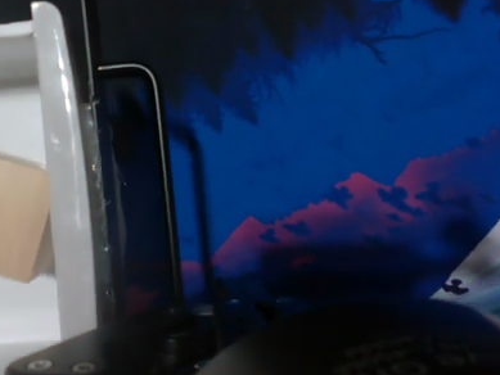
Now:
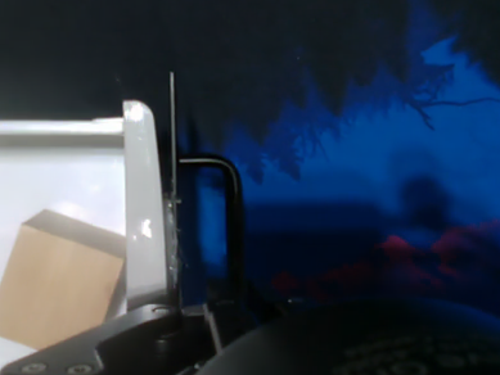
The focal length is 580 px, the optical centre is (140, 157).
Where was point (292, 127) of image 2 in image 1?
[246, 74]
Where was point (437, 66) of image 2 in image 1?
[384, 2]
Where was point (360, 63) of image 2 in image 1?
[308, 6]
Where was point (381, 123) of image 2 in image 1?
[333, 63]
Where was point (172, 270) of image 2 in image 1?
[96, 171]
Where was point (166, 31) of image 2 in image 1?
out of view
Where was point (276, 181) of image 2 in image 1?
[235, 128]
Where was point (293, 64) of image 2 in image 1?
[243, 12]
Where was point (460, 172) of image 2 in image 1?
[417, 105]
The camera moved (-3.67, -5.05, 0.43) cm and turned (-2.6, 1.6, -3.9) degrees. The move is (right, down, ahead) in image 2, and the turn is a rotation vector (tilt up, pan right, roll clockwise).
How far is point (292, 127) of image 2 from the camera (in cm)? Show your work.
Match in image 1: (246, 74)
Lens distortion: small
With the camera's turn undone = (246, 74) rotated by (2.6, -1.6, 3.9) degrees = (236, 54)
Parallax in y = 54 − 127 = -73 px
Pixels from centre = 54 − 157 = -103 px
Depth = (focal length × move down − pixels from centre × move ahead) ÷ parallax = (580 × (-5.05) − (-103) × 0.43) ÷ (-73) = (-2929 − (-44.29)) ÷ (-73) = -2884.71 ÷ (-73) = 39.5 cm
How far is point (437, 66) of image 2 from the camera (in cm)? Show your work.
Match in image 1: (384, 2)
Lens distortion: small
With the camera's turn undone = (384, 2) rotated by (2.6, -1.6, 3.9) degrees = (379, -8)
Parallax in y = -8 − 66 = -74 px
Pixels from centre = -8 − 157 = -165 px
Depth = (focal length × move down − pixels from centre × move ahead) ÷ parallax = (580 × (-5.05) − (-165) × 0.43) ÷ (-74) = (-2929 − (-70.95)) ÷ (-74) = -2858.05 ÷ (-74) = 38.6 cm
